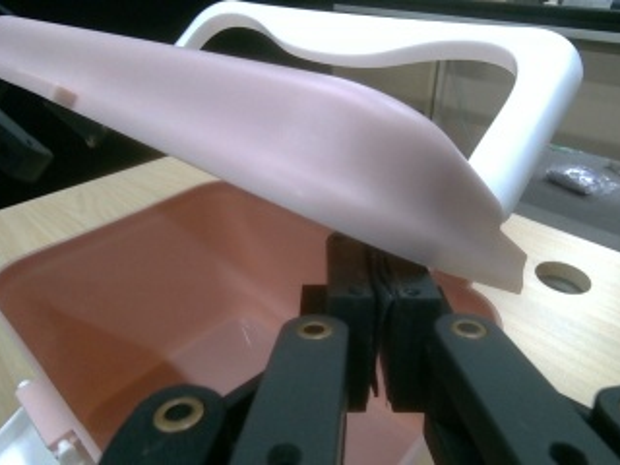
Input: How far into the scene is the lid at (266, 146), counting from the camera? (Unit: mm) Reply in plain English.
Output: Maybe 79 mm.
Input: Report the depth value at the point at (450, 72). (Unit: mm) Reply in plain English.
Output: Close to 1616 mm.
Input: Next: the point at (591, 419) or the point at (231, 169), which is closer to the camera? Reply in plain English.
Output: The point at (591, 419) sits closer.
Input: Compute the depth of the point at (597, 264) in camera coordinates. (Unit: mm) Reply in plain English.
Output: Its depth is about 409 mm.
Input: Depth to the point at (107, 250), please. (Unit: mm) Reply in plain English.
Output: The point at (107, 250) sits about 259 mm away.
Input: quick check: the point at (163, 175) or the point at (223, 169) closer to cam? Reply in plain English.
Output: The point at (223, 169), I think.
